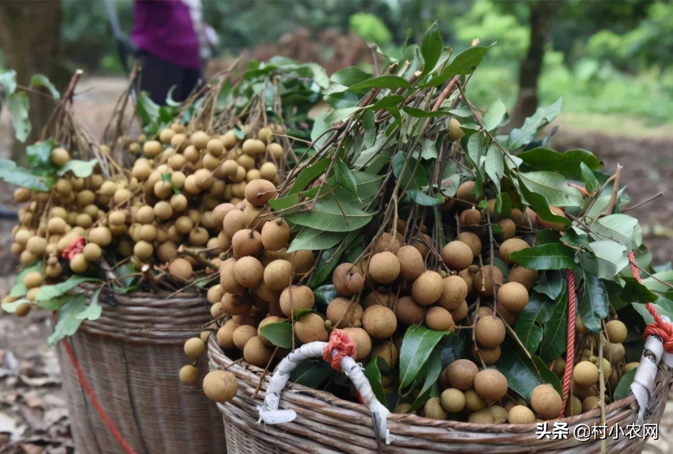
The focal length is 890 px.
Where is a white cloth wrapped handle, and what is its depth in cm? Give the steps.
Location: (347, 368)
Endpoints: (269, 382), (389, 411)
Size in the image = sqrt((389 - 269)**2 + (411 - 382)**2) = 123 px
Actual size ~ 9.9 cm
Depth = focal length * actual size / size in the image = 890 * 9.9 / 123 = 71.6 cm
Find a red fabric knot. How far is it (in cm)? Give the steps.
Location: (338, 349)
Endpoints: (332, 368), (343, 330)
Size in the image = sqrt((343 - 332)**2 + (368 - 330)**2) = 40 px
Actual size ~ 3.1 cm
Depth = focal length * actual size / size in the image = 890 * 3.1 / 40 = 69.0 cm
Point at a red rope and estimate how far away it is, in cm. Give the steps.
Location: (569, 341)
Endpoints: (563, 416), (572, 270)
Size in the image = sqrt((572 - 563)**2 + (416 - 270)**2) = 146 px
Actual size ~ 12.6 cm
Depth = focal length * actual size / size in the image = 890 * 12.6 / 146 = 76.8 cm
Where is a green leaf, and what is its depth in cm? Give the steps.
Location: (332, 216)
Endpoints: (287, 216), (371, 217)
Size in the image = sqrt((371 - 287)**2 + (217 - 216)**2) = 84 px
Actual size ~ 7.4 cm
Depth = focal length * actual size / size in the image = 890 * 7.4 / 84 = 78.4 cm
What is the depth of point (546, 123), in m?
1.01
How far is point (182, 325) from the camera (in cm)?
97.3
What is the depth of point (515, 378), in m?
0.78
